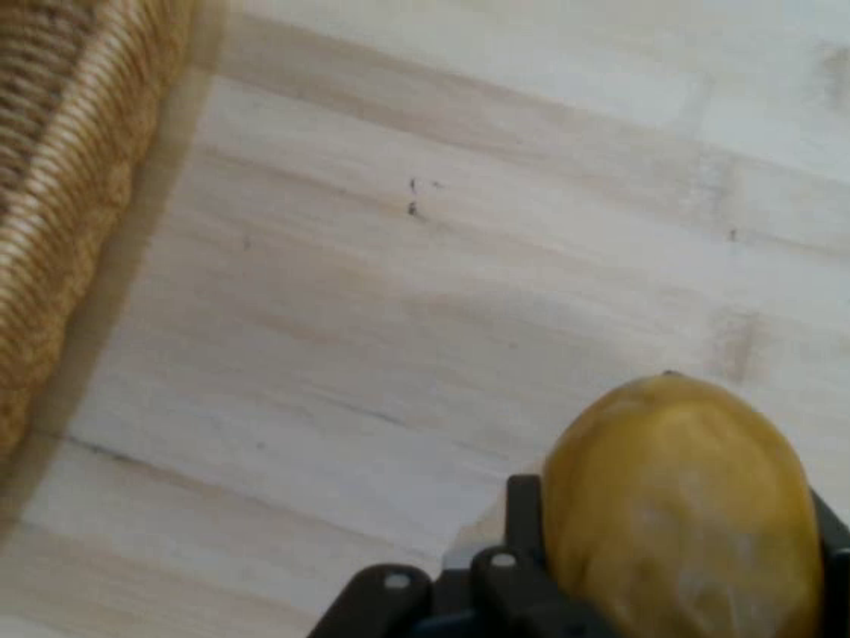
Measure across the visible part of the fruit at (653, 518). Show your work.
Actual span ≈ 4.4 cm
Edges: (543, 518), (815, 518)
Span in the image = 815 − 543 = 272 px
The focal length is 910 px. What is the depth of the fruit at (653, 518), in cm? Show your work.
Depth = focal length × actual span / span in the image = 910 × 4.4 / 272 = 14.7 cm
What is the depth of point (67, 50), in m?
0.196
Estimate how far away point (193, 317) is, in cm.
25.8
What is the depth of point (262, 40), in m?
0.288
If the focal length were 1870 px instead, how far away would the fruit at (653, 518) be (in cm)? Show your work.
Depth = focal length × actual span / span in the image = 1870 × 4.4 / 272 = 30.2 cm
